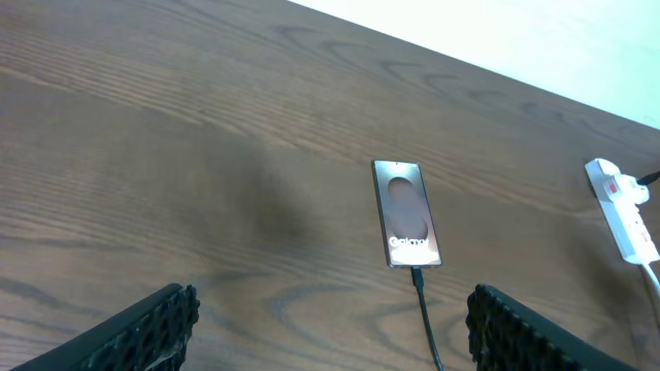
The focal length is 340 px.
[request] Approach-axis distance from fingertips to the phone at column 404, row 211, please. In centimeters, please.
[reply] Roughly 33.9 cm ahead of the tips.
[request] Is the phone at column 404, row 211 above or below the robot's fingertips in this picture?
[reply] In the picture, the phone at column 404, row 211 is above the robot's fingertips.
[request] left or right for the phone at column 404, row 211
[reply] For the phone at column 404, row 211, it's right.
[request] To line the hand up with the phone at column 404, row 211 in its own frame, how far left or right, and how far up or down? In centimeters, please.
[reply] The gripper should go 10.1 cm right and 16.9 cm down.
